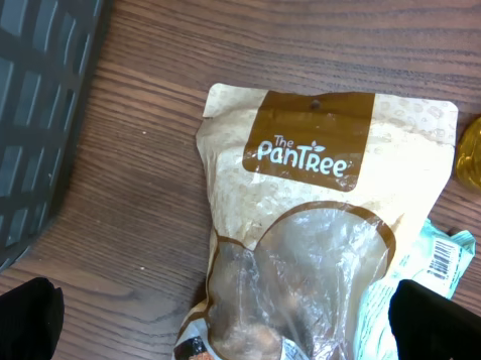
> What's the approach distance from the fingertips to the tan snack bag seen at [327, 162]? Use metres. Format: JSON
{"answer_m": 0.110}
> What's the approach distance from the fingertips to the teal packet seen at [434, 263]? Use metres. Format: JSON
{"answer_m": 0.100}
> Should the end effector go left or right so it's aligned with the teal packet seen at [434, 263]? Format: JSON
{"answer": "right"}
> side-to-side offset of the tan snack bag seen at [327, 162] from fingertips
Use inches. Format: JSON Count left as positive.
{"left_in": -2.6}
